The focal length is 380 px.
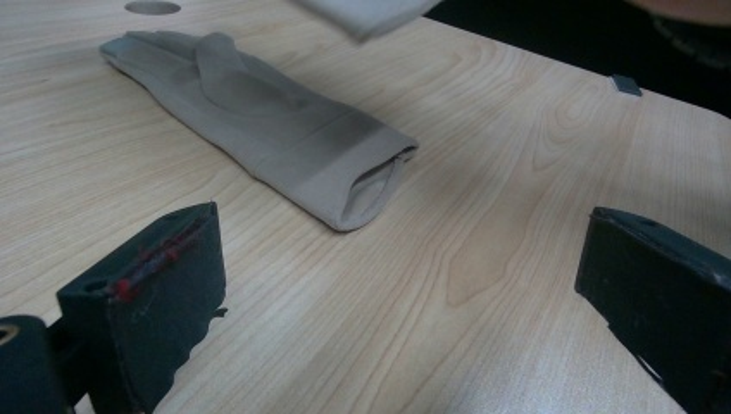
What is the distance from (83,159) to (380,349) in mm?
174

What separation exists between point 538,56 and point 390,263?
0.363 meters

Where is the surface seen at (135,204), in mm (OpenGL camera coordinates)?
(-105, 1, -169)

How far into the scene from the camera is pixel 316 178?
197 millimetres

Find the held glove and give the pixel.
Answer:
[371,14]

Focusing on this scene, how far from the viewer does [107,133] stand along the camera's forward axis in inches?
8.12

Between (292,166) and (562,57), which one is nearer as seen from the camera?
(292,166)

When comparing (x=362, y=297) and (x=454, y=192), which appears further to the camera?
(x=454, y=192)

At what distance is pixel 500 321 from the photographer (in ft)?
0.481

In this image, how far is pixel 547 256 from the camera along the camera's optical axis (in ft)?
0.583

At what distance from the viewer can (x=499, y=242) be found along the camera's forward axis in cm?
18.1

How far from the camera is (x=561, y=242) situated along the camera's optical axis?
18.7 cm

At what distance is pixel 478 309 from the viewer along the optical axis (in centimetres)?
15.0

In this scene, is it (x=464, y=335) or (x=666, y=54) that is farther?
(x=666, y=54)

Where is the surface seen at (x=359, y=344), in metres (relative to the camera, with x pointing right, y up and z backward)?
(-0.002, -0.048, -0.132)

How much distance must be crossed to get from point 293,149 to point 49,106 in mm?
148

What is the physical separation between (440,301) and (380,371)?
0.130ft

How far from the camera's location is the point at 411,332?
13.8cm
